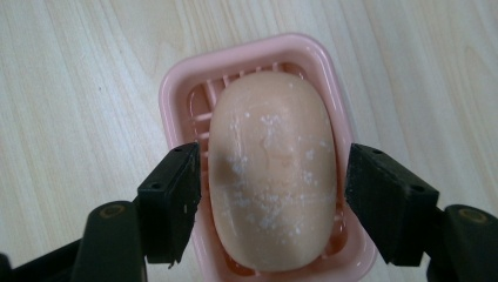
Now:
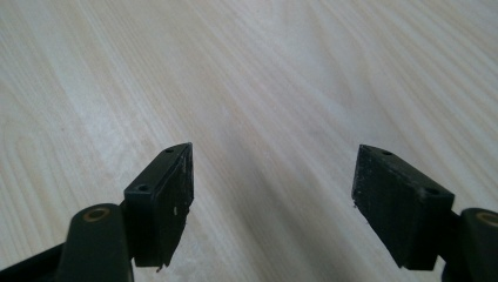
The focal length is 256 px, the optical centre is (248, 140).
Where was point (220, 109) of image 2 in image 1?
out of view
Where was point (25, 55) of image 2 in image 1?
out of view
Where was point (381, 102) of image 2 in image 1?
out of view
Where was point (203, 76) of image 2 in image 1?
out of view
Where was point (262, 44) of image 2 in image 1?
out of view
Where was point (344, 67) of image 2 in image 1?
out of view
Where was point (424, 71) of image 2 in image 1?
out of view
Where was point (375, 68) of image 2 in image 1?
out of view
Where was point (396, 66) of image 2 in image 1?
out of view
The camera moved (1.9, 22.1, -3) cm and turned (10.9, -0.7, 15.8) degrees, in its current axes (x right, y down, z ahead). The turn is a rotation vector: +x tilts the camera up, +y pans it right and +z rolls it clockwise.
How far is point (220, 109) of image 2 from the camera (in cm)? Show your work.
Match in image 1: out of view, so can't triangulate
Depth ~ 14.5 cm
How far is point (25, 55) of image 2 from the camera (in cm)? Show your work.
Match in image 1: out of view, so can't triangulate
Depth ~ 15.8 cm
